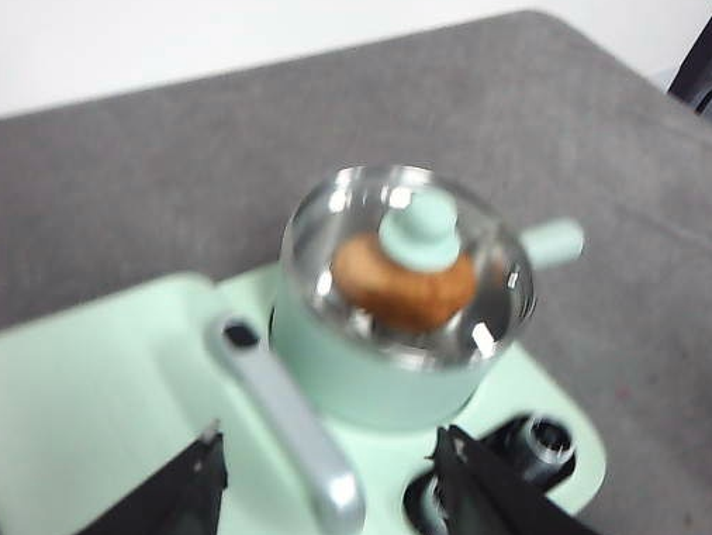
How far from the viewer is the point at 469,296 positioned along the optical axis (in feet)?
1.375

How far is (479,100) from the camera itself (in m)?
0.802

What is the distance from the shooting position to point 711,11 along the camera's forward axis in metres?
1.391

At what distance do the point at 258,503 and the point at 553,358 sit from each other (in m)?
0.321

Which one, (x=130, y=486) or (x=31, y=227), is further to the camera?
(x=31, y=227)

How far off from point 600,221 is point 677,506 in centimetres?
30.9

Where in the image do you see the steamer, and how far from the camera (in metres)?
(365,372), 0.358 metres

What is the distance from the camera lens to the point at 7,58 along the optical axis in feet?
1.923

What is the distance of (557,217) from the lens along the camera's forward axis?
0.684 metres

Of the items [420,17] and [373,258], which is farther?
[420,17]

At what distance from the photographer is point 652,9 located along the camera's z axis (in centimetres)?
123.8

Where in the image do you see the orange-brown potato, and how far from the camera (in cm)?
(400,282), 39.3 cm

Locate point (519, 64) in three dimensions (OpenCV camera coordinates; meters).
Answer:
(0.219, -0.272, 0.882)

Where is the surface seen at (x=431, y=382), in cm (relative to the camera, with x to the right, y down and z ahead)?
(4.3, 6.5, 36.2)

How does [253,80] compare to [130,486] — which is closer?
[130,486]

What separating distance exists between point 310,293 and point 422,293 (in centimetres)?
7.6

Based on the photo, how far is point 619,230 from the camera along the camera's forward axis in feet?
2.263

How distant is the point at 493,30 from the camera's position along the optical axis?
3.052ft

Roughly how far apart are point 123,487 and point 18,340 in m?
0.113
